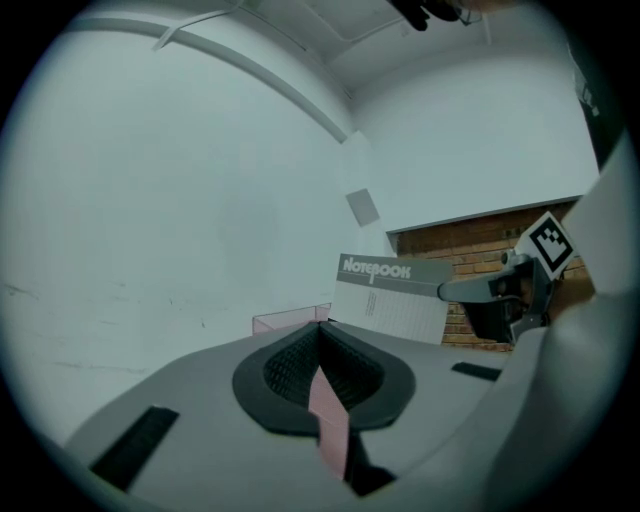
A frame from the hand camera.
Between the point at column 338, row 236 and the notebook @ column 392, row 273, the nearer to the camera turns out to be the notebook @ column 392, row 273.
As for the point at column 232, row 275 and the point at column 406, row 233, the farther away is the point at column 406, row 233.
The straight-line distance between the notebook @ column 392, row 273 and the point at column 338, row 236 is 54.8 centimeters.
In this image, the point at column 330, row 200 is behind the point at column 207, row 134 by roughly 42.0 centimeters.
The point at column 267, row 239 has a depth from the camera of 47.0 centimeters.
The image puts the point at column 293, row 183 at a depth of 58.1 centimeters.
